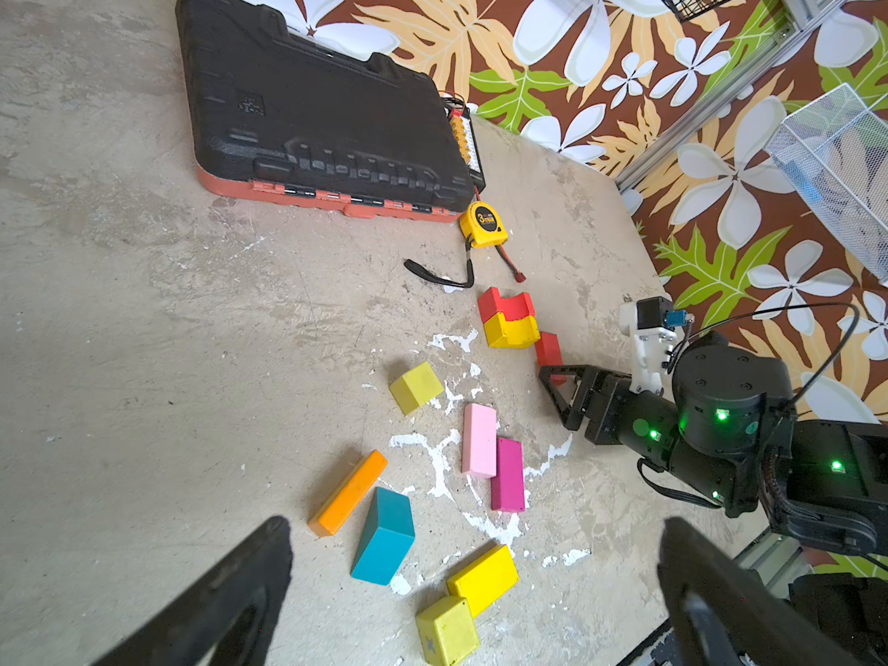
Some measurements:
Suppose a light puff of air blows the orange bar near (353, 489) slightly toward the camera's right. Do the orange bar near (353, 489) and the pink bar near (509, 491) end up closer together or further apart?

closer together

Would a left-to-right scan of this photo reach the orange bar near (353, 489) before the pink bar near (509, 491)?

yes

